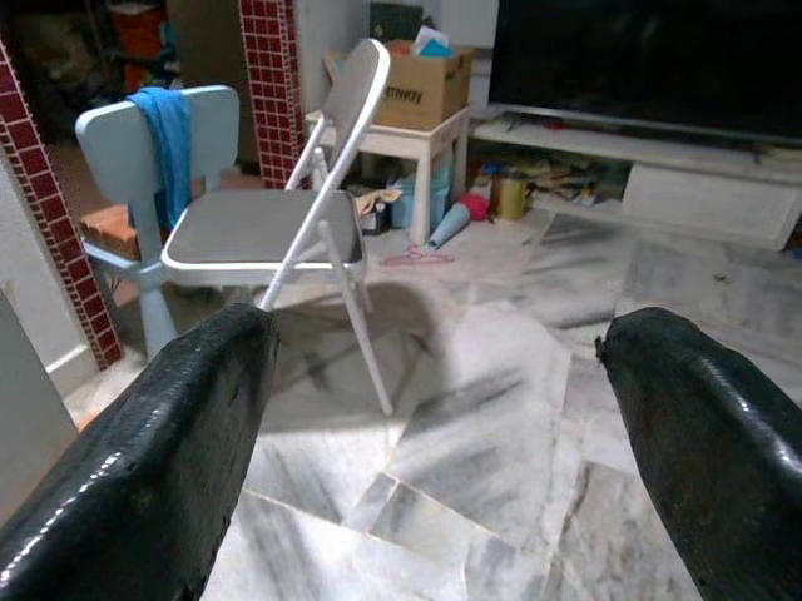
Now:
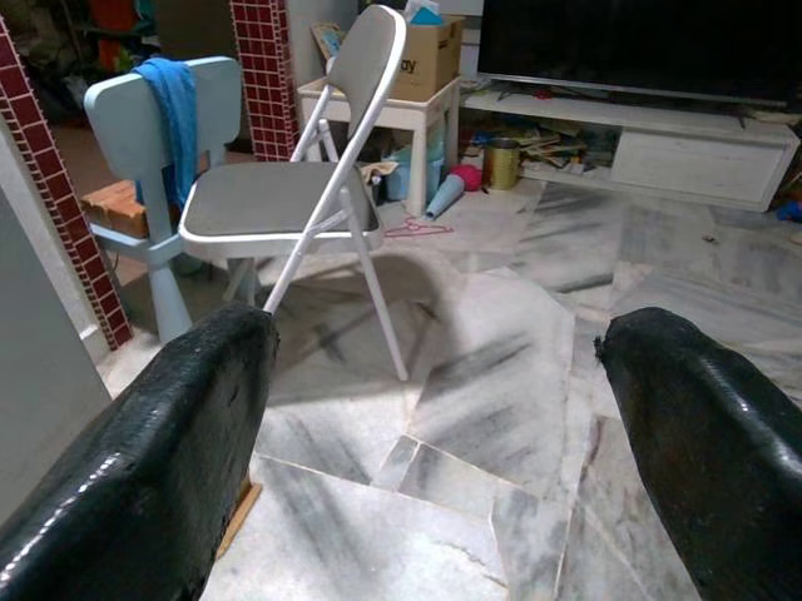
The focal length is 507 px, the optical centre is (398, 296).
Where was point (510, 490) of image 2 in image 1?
[487, 538]
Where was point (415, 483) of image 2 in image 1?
[388, 525]
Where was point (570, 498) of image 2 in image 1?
[550, 551]
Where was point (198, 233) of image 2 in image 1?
[180, 260]
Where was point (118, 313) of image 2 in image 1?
[109, 333]
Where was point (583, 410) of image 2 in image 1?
[571, 454]
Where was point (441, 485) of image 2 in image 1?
[415, 528]
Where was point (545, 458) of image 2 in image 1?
[527, 505]
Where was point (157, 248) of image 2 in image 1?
[147, 271]
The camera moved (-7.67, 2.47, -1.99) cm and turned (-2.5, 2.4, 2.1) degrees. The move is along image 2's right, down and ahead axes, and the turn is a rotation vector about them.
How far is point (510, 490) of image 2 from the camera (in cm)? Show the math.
Same point in image 1: (487, 538)
Lens distortion: small
Without the rotation = (487, 538) rotated by (2.5, -2.4, -2.1) degrees = (472, 507)
Disparity in x = 472 − 510 = -38 px
Pixels from centre = 472 − 398 = 74 px
Depth = (focal length × move right − pixels from centre × move ahead) / disparity = (507 × (-7.67) − 74 × (-1.99)) / (-38) = (-3888.69 − (-147.26)) / (-38) = -3741.43 / (-38) = 98.5 cm
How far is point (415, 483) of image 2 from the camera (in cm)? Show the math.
Same point in image 1: (388, 525)
Lens distortion: small
Without the rotation = (388, 525) rotated by (2.5, -2.4, -2.1) degrees = (375, 500)
Disparity in x = 375 − 415 = -40 px
Pixels from centre = 375 − 398 = -23 px
Depth = (focal length × move right − pixels from centre × move ahead) / disparity = (507 × (-7.67) − (-23) × (-1.99)) / (-40) = (-3888.69 − 45.77) / (-40) = -3934.46 / (-40) = 98.4 cm
